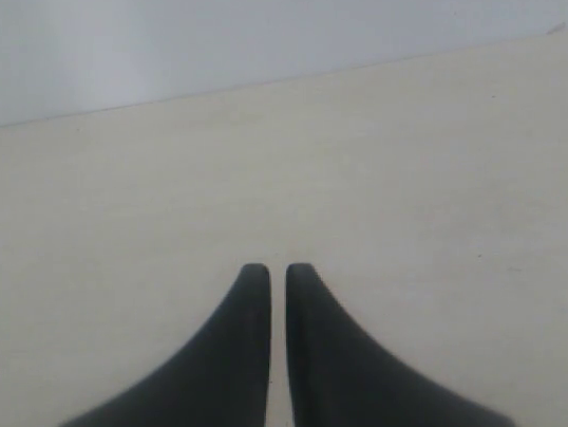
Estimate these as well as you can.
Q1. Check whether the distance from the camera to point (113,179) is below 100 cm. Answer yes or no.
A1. yes

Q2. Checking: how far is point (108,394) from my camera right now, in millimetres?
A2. approximately 330 mm

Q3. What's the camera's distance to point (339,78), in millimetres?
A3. approximately 649 mm

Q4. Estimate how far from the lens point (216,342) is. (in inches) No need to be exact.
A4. approximately 3 in

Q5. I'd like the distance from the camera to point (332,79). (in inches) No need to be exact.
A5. approximately 26 in

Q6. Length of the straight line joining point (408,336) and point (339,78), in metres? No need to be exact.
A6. approximately 0.40 m

